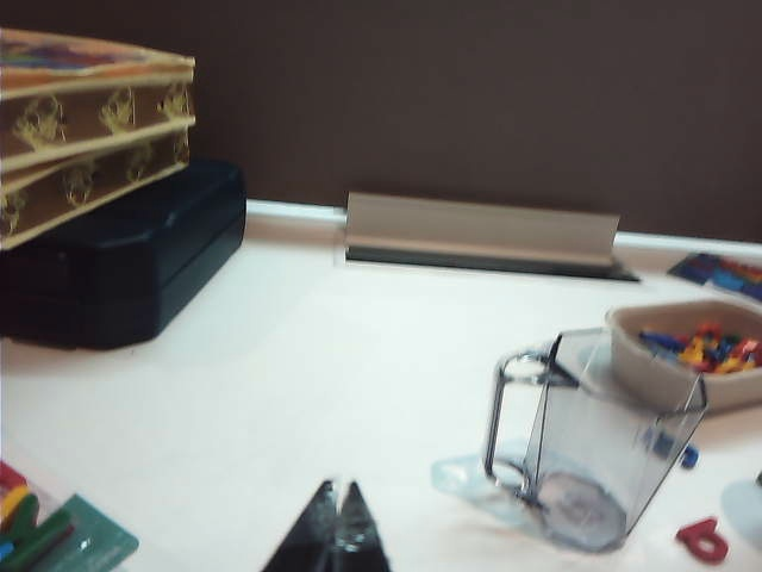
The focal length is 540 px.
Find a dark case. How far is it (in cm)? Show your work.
Pixel: (101, 283)
Endpoints: (99, 209), (159, 333)
Size in the image = sqrt((159 - 99)^2 + (333 - 209)^2) = 138 px
Real size: about 10.7 cm
Distance from the camera = focal length * real size / size in the image = 540 * 10.7 / 138 = 41.9 cm
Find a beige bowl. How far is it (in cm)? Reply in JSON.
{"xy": [662, 381], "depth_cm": 41.6}
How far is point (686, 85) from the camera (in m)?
0.693
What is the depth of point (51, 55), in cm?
42.7
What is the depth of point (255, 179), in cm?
70.9
